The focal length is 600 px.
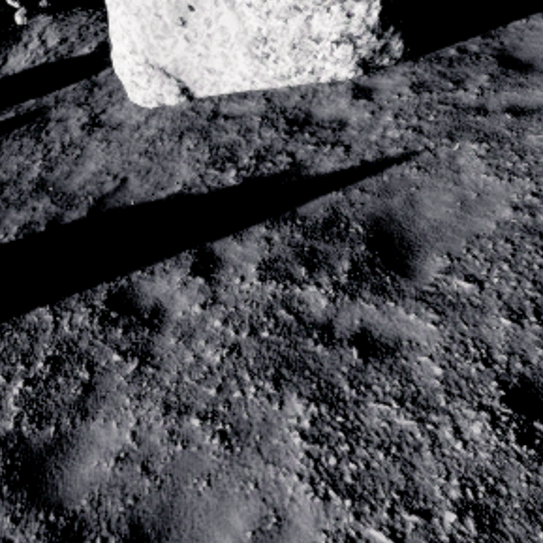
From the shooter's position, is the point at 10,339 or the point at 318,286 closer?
the point at 318,286

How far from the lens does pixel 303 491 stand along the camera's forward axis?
13.6ft

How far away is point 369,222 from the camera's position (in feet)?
21.9

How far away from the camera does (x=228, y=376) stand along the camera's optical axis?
5233 millimetres

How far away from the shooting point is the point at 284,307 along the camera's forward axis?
5847mm

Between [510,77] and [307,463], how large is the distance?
6.31m

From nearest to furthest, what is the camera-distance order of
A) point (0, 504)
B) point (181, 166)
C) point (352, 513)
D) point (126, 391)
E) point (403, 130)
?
1. point (352, 513)
2. point (0, 504)
3. point (126, 391)
4. point (403, 130)
5. point (181, 166)

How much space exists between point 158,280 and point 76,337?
112cm

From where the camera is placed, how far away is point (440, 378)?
188 inches

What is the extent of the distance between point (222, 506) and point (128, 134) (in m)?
7.73

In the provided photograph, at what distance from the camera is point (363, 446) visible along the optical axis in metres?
4.38

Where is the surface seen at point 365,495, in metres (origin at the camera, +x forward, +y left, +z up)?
(4.06, -0.63, -1.55)

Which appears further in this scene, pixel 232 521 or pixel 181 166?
pixel 181 166

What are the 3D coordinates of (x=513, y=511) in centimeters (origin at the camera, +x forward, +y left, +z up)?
(379, -149, -152)

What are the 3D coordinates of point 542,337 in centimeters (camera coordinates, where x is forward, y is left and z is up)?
(491, -203, -55)

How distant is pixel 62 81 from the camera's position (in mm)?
14348

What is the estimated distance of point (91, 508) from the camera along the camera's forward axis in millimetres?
4348

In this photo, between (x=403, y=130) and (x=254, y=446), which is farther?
(x=403, y=130)

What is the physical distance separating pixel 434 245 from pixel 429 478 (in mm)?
2640

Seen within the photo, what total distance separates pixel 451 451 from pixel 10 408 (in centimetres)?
398

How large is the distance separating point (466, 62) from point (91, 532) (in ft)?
26.4

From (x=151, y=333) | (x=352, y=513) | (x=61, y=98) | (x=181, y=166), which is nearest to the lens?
(x=352, y=513)

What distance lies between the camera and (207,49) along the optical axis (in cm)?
1032
